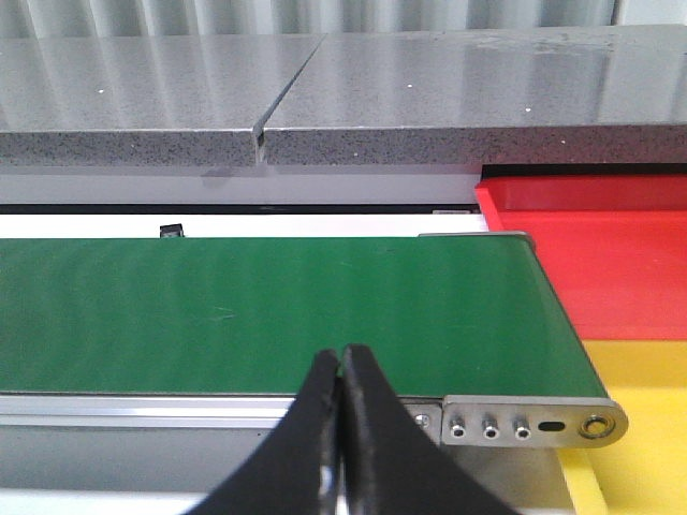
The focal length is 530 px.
[request] Laying a cloth over one half of the frame, right or left, which half leaves the green conveyor belt at (458,313) uncovered?
[reply] left
[request] Drag the yellow tray at (636,476) horizontally toward the nearest side edge of the frame. Which of its sides is at the front, left or right?
[reply] right
